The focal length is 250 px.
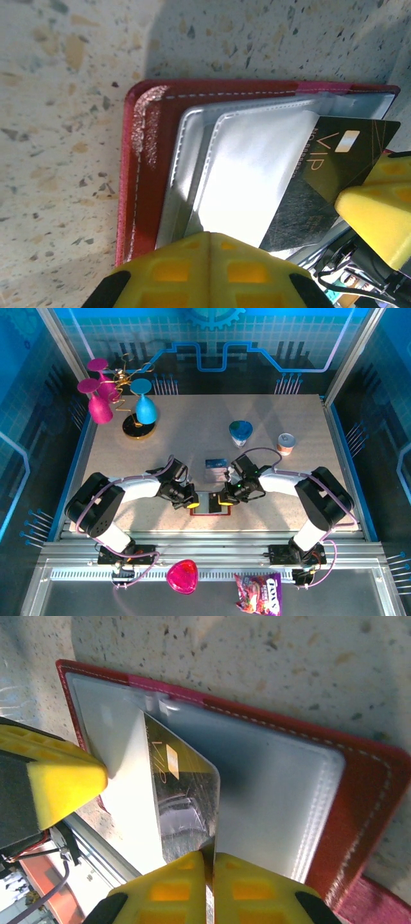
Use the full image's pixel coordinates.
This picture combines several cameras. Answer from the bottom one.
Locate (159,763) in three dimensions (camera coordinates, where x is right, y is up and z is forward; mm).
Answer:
(-20, 4, 109)

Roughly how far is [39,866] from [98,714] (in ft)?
2.183

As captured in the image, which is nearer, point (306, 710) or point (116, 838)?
point (306, 710)

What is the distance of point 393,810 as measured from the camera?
5.9 centimetres

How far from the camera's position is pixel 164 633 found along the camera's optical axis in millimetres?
85

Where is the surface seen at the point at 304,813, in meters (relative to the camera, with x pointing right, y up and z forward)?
(0.029, -0.012, 0.074)

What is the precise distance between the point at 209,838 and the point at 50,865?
69.8 centimetres

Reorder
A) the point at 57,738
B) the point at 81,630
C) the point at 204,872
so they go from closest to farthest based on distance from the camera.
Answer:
the point at 204,872
the point at 81,630
the point at 57,738

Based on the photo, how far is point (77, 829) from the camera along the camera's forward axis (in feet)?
0.978

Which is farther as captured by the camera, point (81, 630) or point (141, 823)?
point (141, 823)

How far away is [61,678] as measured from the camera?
0.145 meters

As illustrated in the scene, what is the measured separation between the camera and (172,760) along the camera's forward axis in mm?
100

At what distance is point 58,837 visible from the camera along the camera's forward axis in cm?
34.1

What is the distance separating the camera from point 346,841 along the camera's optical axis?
0.070 meters

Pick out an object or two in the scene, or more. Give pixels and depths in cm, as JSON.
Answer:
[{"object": "black card", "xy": [183, 802], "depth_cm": 10.3}]

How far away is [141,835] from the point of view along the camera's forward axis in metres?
0.169

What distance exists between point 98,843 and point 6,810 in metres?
0.171

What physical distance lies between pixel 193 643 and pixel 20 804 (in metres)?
0.104
